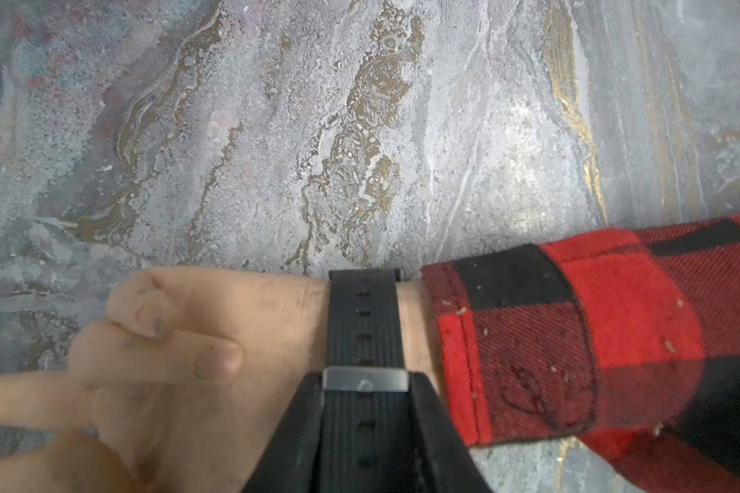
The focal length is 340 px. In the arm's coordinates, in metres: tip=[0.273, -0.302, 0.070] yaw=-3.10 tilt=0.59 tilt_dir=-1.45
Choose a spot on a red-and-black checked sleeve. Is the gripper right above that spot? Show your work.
Red-and-black checked sleeve: pixel (670, 342)
Spot straight below the gripper: (368, 393)
Gap right in the picture: about 0.090 m
Gap up in the picture: about 0.012 m
Picture right, in the arm's axes = (cos(yaw), sin(yaw)) = (cos(-3.10), sin(-3.10)) = (-0.999, -0.042)
Picture up, in the arm's axes = (-sin(yaw), cos(yaw)) = (0.042, -0.999)
Move = gap right * picture right + gap up * picture up = 0.090 * (-0.999, -0.042) + 0.012 * (0.042, -0.999) = (-0.089, -0.016) m
Target = tip + move = (0.273, -0.302) + (-0.089, -0.016) = (0.184, -0.318) m
Length of the move = sqrt((-0.089)^2 + (-0.016)^2) = 0.090 m
Lined up (within 0.02 m)? 0.090 >= 0.02, so no
